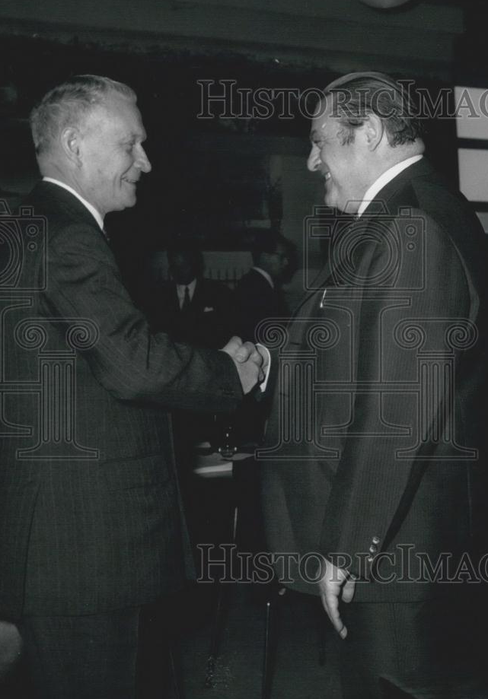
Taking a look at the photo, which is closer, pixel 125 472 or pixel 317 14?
pixel 125 472

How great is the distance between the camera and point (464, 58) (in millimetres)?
2667

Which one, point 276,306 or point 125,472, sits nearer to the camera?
point 125,472

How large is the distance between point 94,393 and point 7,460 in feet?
0.86

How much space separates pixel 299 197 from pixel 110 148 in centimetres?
102

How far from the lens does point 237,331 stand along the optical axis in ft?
8.71

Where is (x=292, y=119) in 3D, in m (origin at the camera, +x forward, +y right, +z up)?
(2.73, 0.19, 0.90)

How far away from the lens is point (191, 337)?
2.71 metres

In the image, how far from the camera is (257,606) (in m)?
3.00

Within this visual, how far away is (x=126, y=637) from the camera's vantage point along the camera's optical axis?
1743 mm

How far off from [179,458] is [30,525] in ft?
3.87

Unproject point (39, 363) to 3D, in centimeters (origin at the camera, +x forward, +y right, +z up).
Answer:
(162, -47, -3)

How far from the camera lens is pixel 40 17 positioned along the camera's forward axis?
2.43 meters

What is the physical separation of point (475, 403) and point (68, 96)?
1302 mm

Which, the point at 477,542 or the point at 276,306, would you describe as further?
the point at 276,306

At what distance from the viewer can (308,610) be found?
9.88ft

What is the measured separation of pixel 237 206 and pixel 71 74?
30.4 inches

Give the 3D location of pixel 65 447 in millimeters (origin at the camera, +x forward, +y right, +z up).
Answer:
(1653, -420, -230)

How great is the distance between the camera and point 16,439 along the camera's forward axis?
169cm

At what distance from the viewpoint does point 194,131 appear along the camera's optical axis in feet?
8.84

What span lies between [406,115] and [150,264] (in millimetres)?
1247
